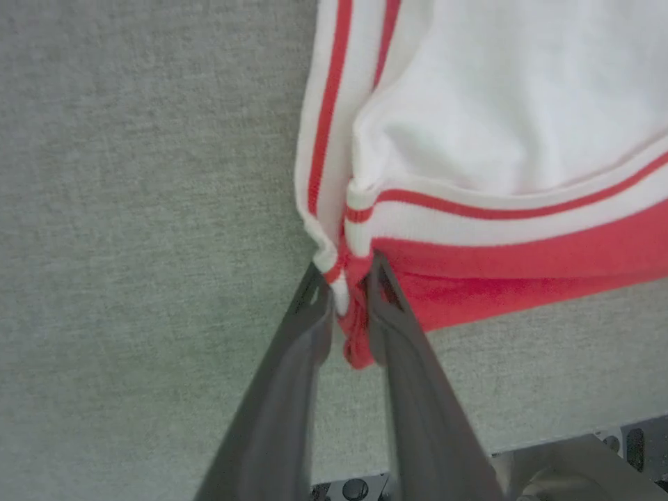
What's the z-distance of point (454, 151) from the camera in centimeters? The distance between the camera and point (454, 151) comes out to 9.2 centimeters.
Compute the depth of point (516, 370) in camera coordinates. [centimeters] The depth at point (516, 370) is 11.9 centimeters.
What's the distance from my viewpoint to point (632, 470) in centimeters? The depth of point (632, 470) is 28.7 centimeters.
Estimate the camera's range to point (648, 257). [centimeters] The z-distance from the camera to point (648, 257) is 10.1 centimeters.
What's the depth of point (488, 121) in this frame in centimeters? Seen from the camera, point (488, 121) lies at a depth of 9.2 centimeters.
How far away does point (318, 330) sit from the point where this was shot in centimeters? Relative to the camera, point (318, 330) sits at a depth of 7.6 centimeters.
